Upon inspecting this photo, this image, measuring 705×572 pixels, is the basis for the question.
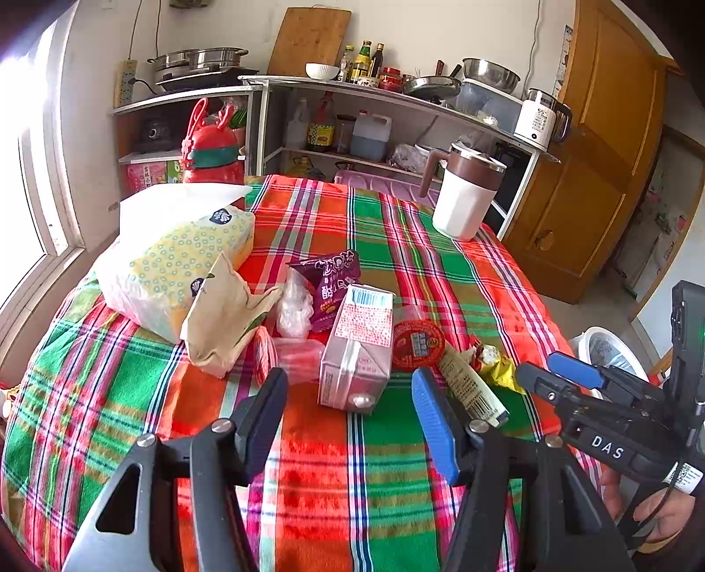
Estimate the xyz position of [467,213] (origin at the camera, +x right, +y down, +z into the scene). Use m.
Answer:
(0.169, -0.126, 0.344)

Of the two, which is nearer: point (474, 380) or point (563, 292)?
point (474, 380)

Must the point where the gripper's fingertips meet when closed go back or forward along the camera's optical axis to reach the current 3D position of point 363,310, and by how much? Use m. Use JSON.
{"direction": "forward", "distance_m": 0.038}

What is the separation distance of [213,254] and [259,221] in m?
0.143

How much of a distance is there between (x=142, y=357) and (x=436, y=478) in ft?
0.741

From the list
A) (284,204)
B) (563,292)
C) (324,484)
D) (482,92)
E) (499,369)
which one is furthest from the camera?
(563,292)

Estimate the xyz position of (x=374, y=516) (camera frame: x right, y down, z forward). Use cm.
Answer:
(1.5, 12.2, 11.9)

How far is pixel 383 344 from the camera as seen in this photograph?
14.9cm

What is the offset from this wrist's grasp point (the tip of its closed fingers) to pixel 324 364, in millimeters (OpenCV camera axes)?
(-12, -3, 6)

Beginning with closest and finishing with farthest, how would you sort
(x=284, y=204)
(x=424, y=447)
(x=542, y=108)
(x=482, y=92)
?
(x=424, y=447)
(x=284, y=204)
(x=542, y=108)
(x=482, y=92)

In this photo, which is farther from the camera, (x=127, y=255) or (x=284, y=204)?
(x=284, y=204)

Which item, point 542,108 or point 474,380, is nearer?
point 474,380

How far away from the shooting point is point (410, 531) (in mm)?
113

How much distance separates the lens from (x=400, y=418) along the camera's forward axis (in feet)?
0.561

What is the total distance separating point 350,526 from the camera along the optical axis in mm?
113

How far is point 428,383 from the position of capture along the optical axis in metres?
0.104

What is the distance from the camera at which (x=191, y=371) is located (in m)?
0.161

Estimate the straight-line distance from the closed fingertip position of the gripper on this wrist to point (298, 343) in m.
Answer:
0.056

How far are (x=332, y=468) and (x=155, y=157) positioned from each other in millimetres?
1240

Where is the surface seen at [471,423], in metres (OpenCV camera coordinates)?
(0.040, 0.039, 0.076)

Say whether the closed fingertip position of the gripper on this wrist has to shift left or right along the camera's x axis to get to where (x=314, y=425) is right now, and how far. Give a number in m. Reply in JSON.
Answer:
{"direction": "left", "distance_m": 0.021}

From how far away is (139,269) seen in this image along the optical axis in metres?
0.149

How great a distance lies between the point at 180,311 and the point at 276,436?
0.106 m

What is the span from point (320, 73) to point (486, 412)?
38.77 inches

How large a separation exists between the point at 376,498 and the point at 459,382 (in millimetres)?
103

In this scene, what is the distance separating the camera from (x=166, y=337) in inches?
6.73

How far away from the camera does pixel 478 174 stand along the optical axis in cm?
30.6
